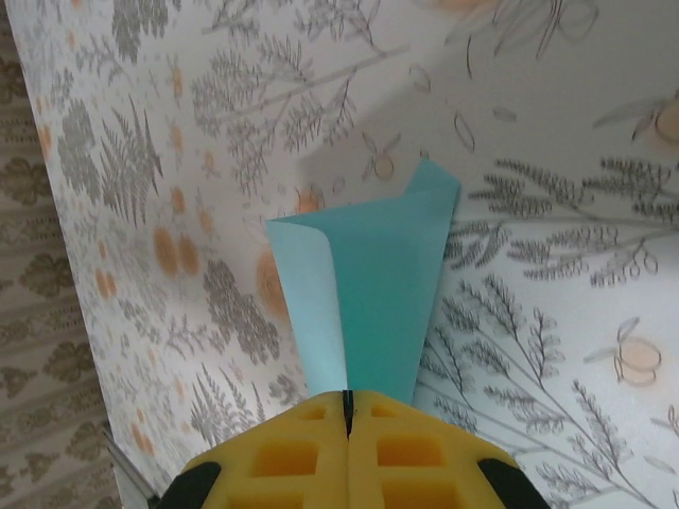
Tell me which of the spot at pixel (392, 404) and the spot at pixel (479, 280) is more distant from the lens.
the spot at pixel (479, 280)
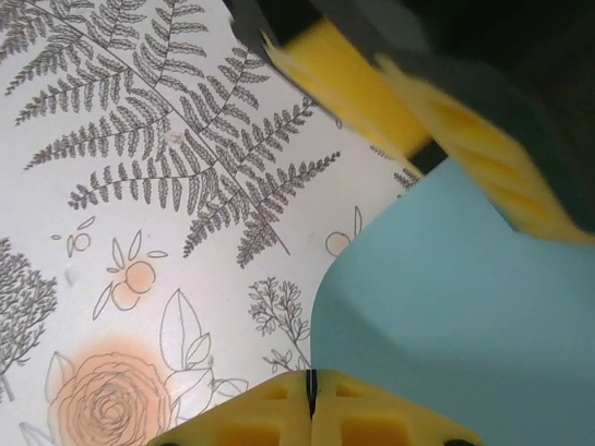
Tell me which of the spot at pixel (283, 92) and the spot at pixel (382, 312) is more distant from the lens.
the spot at pixel (283, 92)
